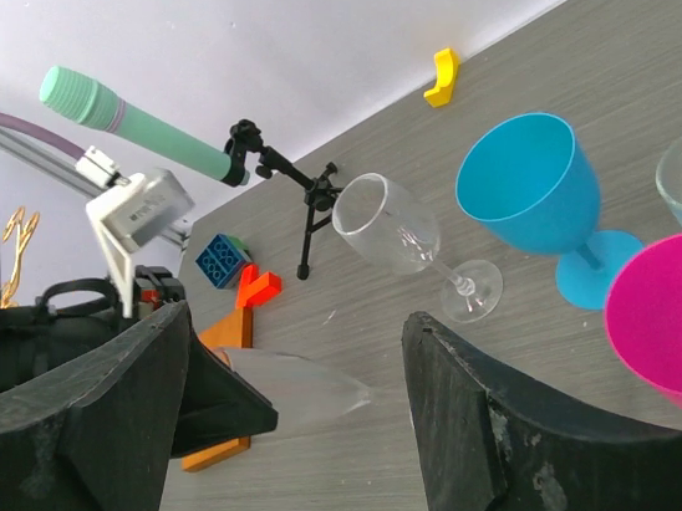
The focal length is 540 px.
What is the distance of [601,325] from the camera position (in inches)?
17.67

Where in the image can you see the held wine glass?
(309, 388)

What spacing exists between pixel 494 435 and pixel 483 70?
2.254ft

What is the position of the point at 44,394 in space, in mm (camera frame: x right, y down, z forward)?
(-47, 22, 82)

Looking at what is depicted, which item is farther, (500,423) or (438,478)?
(438,478)

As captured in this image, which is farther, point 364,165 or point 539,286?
point 364,165

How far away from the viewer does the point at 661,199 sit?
464 millimetres

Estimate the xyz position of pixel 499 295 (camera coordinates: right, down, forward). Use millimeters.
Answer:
(151, 38, 526)

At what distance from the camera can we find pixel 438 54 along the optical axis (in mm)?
738

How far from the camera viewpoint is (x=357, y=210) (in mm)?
460

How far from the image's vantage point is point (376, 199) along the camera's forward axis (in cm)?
45.3

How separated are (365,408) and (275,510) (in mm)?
158

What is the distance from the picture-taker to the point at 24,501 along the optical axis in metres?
0.06

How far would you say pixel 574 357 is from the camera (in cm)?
45.1

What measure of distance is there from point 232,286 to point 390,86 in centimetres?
39.8

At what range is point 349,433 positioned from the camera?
1.871 ft

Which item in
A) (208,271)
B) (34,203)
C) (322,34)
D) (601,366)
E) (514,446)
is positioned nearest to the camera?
(514,446)

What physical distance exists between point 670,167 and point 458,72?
41.9 centimetres
